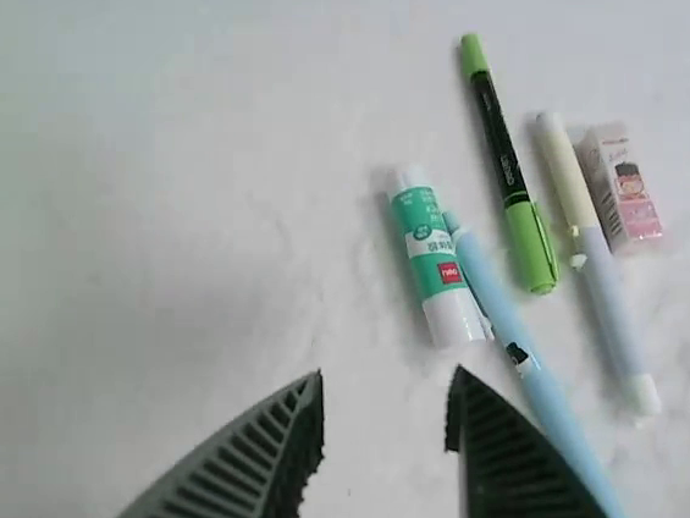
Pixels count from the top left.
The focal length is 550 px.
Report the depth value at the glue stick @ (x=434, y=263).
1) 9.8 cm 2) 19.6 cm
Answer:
2)
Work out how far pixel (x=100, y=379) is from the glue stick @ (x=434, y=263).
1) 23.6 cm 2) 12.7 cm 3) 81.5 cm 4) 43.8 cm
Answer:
2)
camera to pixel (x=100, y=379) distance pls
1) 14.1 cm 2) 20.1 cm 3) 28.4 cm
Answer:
2)
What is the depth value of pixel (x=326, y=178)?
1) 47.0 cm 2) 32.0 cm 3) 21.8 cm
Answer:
3)
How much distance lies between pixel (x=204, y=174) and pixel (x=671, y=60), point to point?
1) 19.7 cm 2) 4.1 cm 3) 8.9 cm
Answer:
1)
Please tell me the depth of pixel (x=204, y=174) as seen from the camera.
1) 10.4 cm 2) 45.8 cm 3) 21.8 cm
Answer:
3)
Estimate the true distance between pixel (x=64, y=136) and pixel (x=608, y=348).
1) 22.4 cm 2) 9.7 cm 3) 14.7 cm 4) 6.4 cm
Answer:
1)
